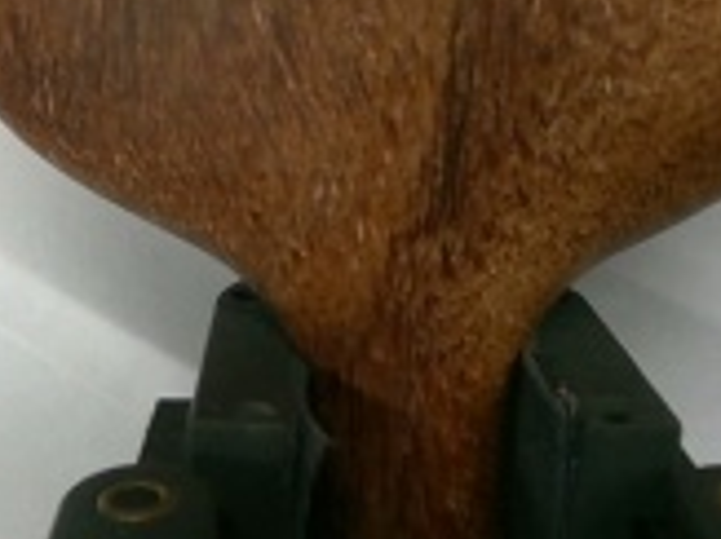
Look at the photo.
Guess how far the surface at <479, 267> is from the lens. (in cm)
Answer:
6.6
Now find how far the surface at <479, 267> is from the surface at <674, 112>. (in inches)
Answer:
0.6
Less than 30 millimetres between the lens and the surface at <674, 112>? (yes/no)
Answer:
No.
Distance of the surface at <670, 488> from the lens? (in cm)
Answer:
6.7
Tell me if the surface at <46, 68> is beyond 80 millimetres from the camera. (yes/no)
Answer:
No.
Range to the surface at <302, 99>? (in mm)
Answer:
63
